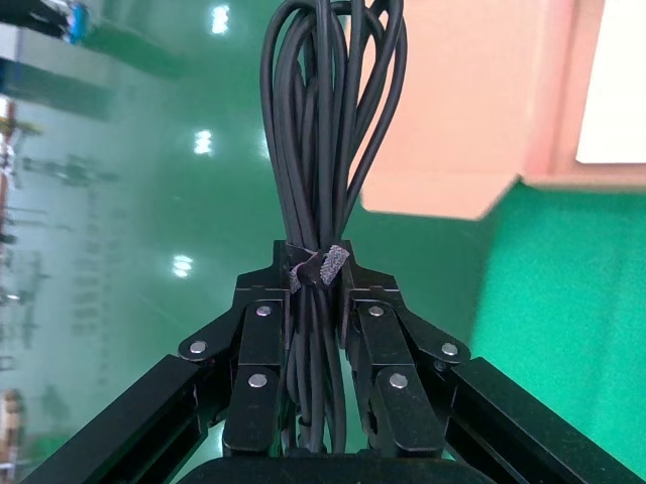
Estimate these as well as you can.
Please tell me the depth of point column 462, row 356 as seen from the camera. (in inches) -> approx. 4.3in
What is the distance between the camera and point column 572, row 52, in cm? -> approx. 40.5cm
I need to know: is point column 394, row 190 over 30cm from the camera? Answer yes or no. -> yes
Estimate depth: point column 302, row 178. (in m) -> approx. 0.144m
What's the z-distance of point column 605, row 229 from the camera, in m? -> approx. 0.385m
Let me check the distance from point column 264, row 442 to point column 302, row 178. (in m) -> approx. 0.087m
